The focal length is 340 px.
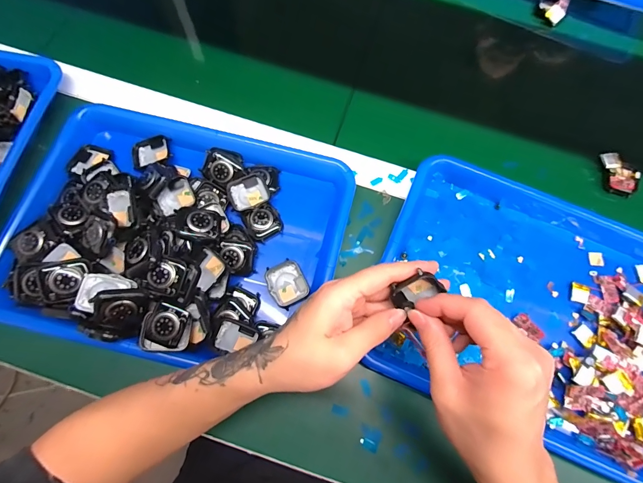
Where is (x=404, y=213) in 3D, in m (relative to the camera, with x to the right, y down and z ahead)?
(0.091, -0.030, 0.368)

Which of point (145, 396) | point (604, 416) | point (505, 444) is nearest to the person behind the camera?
point (505, 444)

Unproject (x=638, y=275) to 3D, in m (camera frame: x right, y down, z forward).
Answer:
(0.356, 0.038, 0.371)

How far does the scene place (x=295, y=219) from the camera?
0.394 m

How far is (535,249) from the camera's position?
380 millimetres

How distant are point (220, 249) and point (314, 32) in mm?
858

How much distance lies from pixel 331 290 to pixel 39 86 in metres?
0.437

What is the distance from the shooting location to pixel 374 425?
1.081ft

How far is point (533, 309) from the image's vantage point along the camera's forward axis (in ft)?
1.181

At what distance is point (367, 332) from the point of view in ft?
0.814

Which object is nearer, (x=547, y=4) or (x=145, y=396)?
(x=145, y=396)

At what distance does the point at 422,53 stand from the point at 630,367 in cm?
94.8

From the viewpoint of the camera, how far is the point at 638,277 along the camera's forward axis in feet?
1.215

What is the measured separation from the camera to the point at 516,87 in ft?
3.116

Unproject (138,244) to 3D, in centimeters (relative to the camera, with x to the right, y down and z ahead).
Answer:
(-17.4, 0.4, 32.8)

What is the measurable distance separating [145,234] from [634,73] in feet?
4.784

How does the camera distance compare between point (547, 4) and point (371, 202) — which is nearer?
point (371, 202)

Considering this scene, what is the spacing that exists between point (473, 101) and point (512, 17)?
521 millimetres

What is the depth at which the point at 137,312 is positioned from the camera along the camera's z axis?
315mm

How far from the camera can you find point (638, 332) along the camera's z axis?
336 millimetres

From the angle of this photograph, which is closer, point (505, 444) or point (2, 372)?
point (505, 444)

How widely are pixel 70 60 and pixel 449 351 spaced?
895 mm

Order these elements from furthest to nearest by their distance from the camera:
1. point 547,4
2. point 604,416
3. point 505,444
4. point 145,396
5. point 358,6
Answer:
point 358,6 → point 547,4 → point 604,416 → point 145,396 → point 505,444
